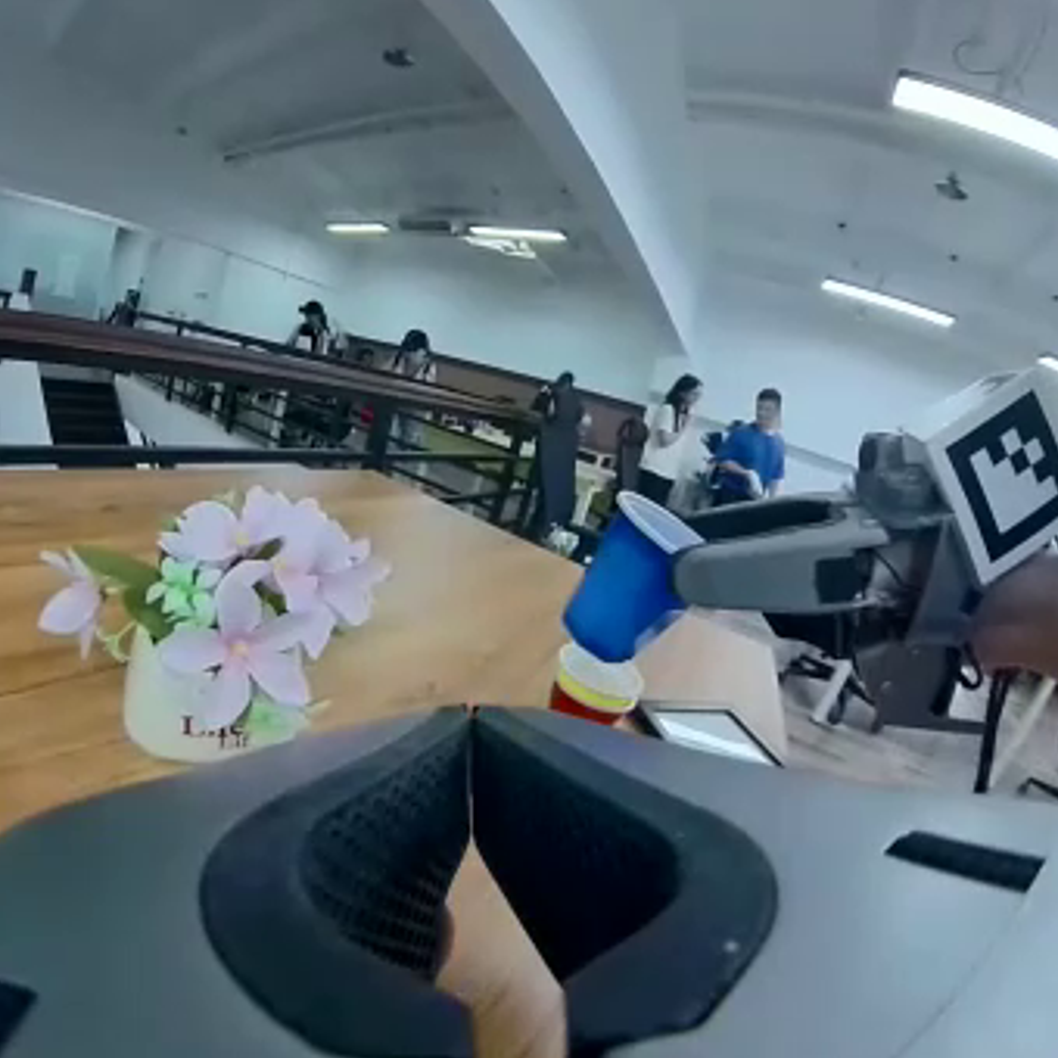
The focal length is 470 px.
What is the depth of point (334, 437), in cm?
352.5
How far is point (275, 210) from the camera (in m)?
5.649
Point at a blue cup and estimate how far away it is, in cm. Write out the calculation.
Location: (623, 602)
Endpoints: (590, 563), (683, 607)
Size in pixels = √((683 - 590)² + (607 - 563)²) = 103 px
True size ≈ 5.1 cm
Distance from the camera = focal length × true size / size in pixels = 470 × 5.1 / 103 = 23.3 cm
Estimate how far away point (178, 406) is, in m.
4.192
